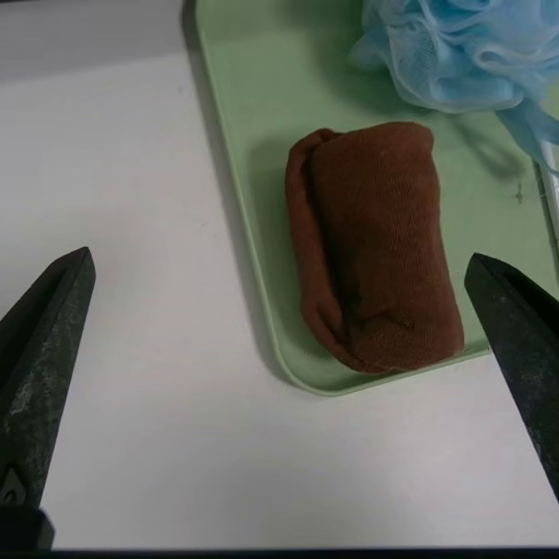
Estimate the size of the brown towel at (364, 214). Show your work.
Real size ≈ 12.1 cm
Edges: (352, 132), (389, 369)
Size in pixels = √((389 - 352)² + (369 - 132)²) = 240 px
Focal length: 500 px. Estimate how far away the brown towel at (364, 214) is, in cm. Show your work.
Depth = focal length · real size / size in pixels = 500 · 12.1 / 240 = 25.2 cm
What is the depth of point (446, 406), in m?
0.308
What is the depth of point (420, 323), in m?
0.238
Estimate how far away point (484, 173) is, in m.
0.331
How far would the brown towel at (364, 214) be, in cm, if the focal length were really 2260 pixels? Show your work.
Depth = focal length · real size / size in pixels = 2260 · 12.1 / 240 = 113.9 cm
